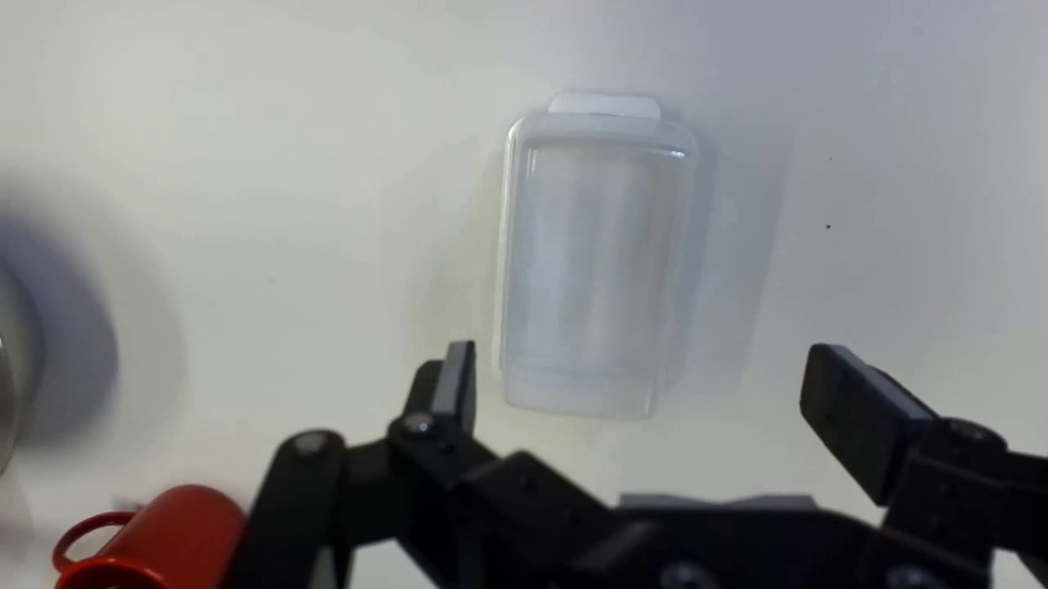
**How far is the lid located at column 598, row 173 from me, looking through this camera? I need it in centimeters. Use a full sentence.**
The lid located at column 598, row 173 appears at a camera distance of 33.4 cm.

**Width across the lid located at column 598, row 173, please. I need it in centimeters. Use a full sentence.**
Measured across, the lid located at column 598, row 173 comes to 10.6 cm.

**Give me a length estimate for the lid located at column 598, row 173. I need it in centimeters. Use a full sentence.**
The physical length of the lid located at column 598, row 173 comes to roughly 18.7 cm.

